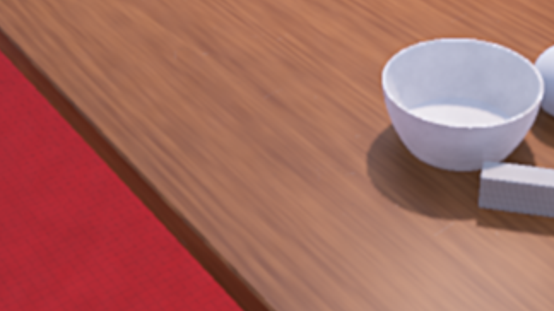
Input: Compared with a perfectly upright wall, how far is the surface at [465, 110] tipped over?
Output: 90°
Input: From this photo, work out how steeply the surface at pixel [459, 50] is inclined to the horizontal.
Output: 83°
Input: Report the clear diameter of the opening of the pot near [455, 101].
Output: 112 millimetres
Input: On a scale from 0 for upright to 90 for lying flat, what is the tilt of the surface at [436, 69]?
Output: 17°
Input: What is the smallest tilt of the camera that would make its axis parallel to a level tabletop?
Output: 37°
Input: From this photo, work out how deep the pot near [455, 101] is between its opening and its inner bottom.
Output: 44 millimetres
